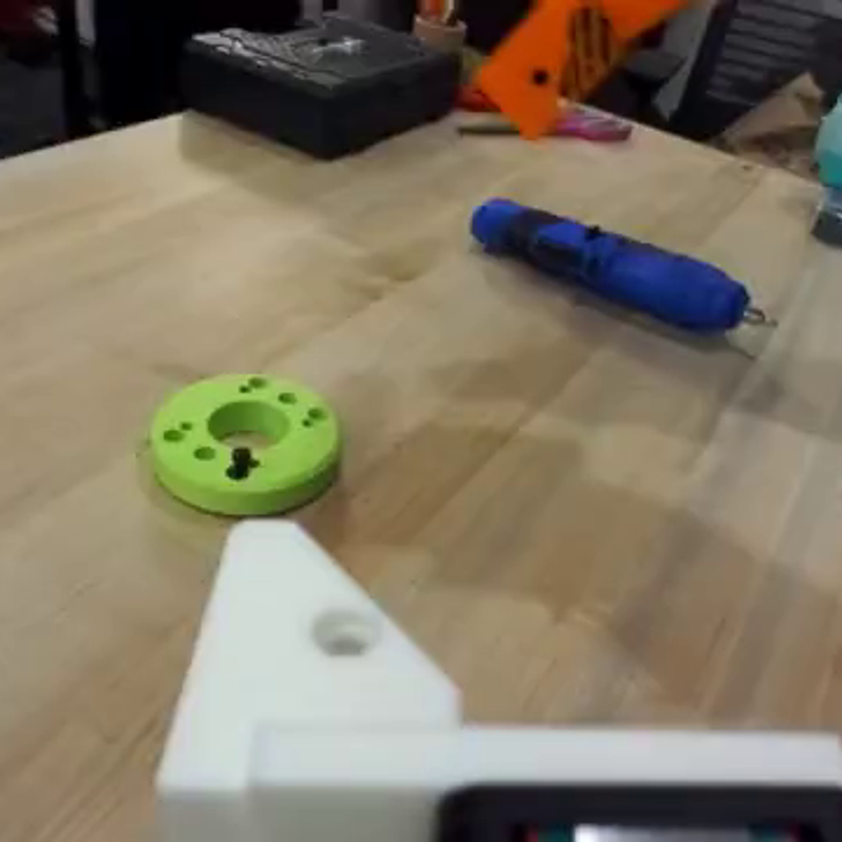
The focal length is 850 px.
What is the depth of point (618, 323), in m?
0.58
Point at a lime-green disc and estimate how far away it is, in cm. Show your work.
Position in the image: (258, 412)
Edges: (150, 445), (340, 445)
Span in the image = 340 - 150 = 190 px
Real span ≈ 8.5 cm
Distance = focal length · real span / span in the image = 850 · 8.5 / 190 = 38.0 cm
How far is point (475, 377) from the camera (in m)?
0.50
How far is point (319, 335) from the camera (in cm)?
50.9
